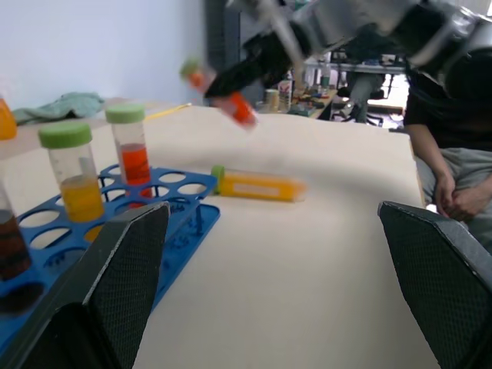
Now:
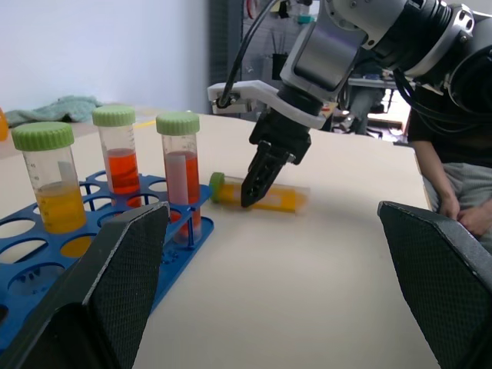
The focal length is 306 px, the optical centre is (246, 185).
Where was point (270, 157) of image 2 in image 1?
moved
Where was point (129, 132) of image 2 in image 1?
[140, 128]
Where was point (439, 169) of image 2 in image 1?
[435, 151]
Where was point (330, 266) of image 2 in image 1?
[328, 246]
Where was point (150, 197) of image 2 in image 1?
[160, 188]
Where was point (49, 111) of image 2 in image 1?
[54, 108]
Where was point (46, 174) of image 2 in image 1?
[68, 168]
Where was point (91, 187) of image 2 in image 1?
[106, 180]
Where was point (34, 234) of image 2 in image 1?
[59, 223]
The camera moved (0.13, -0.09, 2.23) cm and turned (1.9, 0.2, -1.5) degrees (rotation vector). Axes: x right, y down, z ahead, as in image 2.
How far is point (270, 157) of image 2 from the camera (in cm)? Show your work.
Same point in image 1: it moved, so can't triangulate
Depth by eye: about 30.3 cm
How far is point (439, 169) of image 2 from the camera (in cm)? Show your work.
Same point in image 1: (435, 151)
Lens distortion: small
With the camera's turn undone = (435, 151) rotated by (-1.9, -0.2, 1.5) degrees = (434, 166)
Shift in x = 434 - 439 = -5 px, too small to triangulate
Depth by eye: about 100.1 cm
